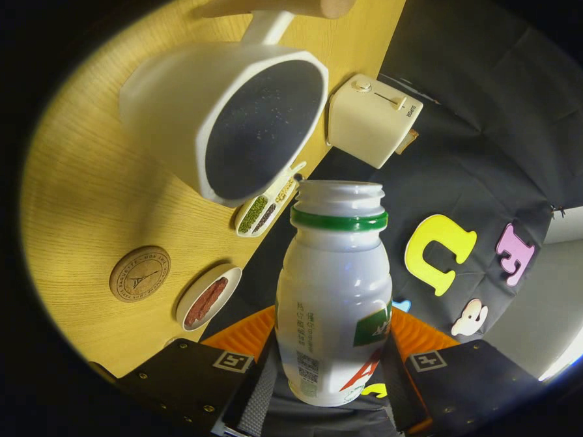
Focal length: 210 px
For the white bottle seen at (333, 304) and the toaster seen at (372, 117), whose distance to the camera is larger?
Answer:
The toaster
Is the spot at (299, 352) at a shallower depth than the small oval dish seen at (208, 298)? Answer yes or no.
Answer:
Yes
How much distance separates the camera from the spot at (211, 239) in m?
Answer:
0.351 meters
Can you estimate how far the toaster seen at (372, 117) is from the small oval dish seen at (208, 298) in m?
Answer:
0.502 meters
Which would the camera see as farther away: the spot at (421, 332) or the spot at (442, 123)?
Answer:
The spot at (442, 123)
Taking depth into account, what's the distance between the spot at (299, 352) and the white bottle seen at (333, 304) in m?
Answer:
0.041 meters
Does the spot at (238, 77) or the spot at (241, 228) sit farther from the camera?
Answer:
The spot at (241, 228)
